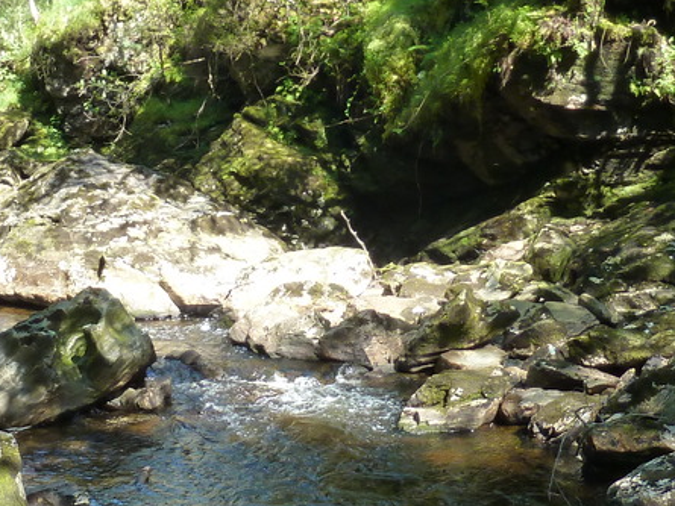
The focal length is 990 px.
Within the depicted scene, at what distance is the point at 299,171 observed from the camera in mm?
17723

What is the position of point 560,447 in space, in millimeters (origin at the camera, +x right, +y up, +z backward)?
(1947, -1685, -8955)

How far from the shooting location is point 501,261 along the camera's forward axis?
548 inches

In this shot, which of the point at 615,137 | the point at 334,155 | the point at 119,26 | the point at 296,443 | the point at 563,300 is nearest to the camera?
the point at 296,443

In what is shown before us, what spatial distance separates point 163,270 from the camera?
1565 cm

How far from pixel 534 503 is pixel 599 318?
3701 mm

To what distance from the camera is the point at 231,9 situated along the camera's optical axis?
19.7 meters

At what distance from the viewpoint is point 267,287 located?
14171 mm

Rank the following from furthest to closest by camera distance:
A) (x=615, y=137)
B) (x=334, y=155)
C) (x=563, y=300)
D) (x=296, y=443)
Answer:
1. (x=334, y=155)
2. (x=615, y=137)
3. (x=563, y=300)
4. (x=296, y=443)

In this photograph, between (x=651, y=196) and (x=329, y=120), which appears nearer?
(x=651, y=196)

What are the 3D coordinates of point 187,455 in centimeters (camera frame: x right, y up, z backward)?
(-144, -191, -962)

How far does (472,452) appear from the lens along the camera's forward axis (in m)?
9.23

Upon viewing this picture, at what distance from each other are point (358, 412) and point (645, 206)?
17.5 feet

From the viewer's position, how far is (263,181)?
58.5ft

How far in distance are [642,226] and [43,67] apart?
1771cm

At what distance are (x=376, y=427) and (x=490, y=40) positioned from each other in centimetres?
679

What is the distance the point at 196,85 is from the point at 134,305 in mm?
8181

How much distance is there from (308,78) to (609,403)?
10375mm

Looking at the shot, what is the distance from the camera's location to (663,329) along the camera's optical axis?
10.3 m

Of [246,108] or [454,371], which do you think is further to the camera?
[246,108]

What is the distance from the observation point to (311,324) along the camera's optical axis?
1294 cm

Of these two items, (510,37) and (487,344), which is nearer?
(487,344)

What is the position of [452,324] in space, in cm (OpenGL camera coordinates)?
(133, -81, -1167)
